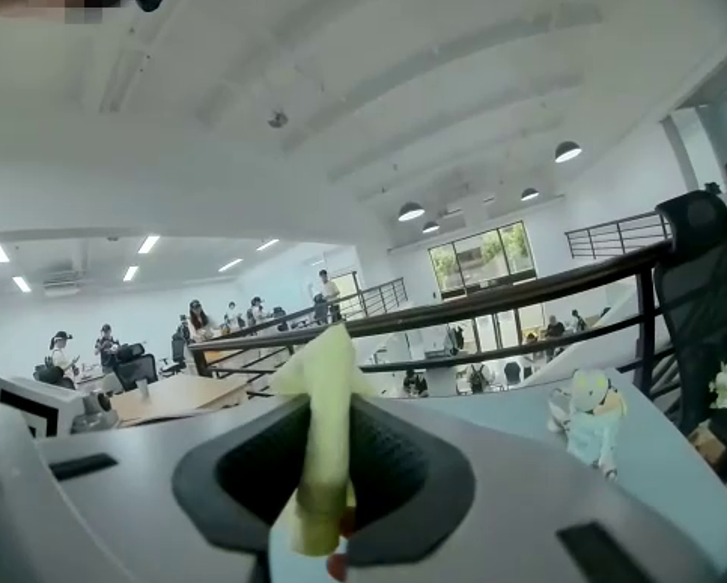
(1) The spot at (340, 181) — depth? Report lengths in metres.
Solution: 4.66 m.
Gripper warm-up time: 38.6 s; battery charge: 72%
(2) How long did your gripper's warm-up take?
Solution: 38.6 s.
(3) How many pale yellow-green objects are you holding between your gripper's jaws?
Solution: Just one.
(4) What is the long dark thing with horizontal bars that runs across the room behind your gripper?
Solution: It is a metal railing.
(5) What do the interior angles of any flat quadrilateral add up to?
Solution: They add up to 360 degrees.
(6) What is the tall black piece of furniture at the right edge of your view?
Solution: An office chair.
